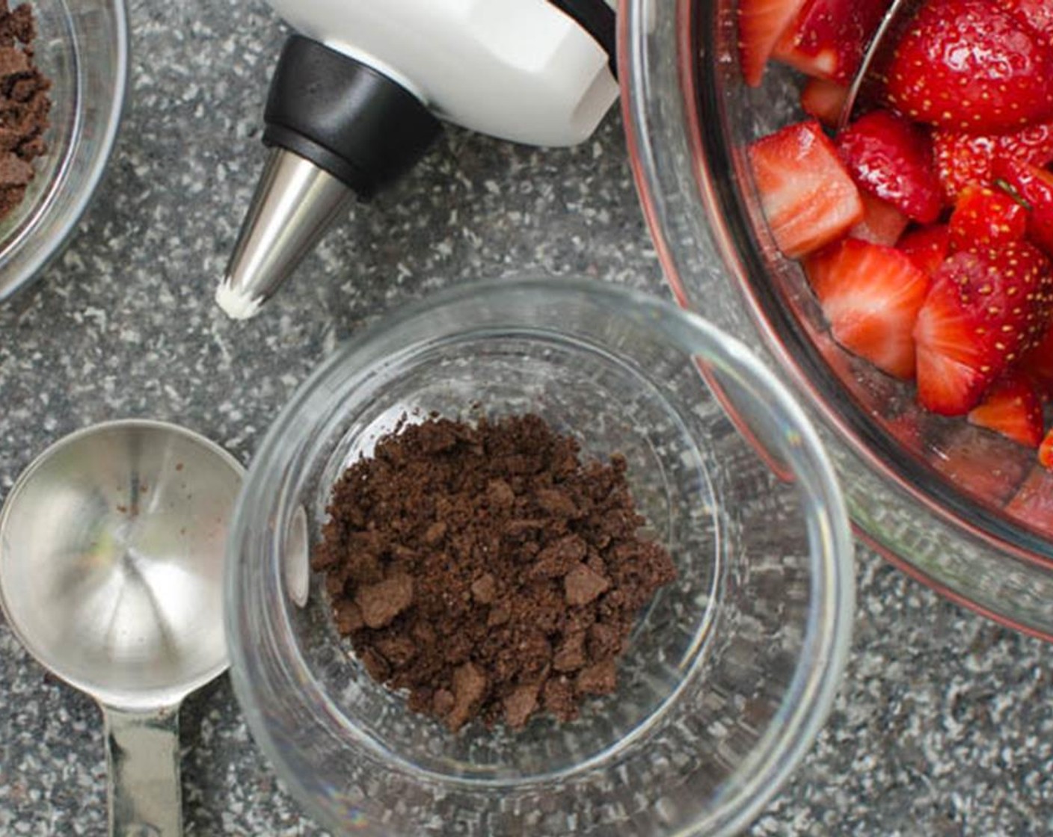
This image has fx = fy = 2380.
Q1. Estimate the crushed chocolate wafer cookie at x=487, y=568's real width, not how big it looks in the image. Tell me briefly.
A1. Best guess: 47 mm.

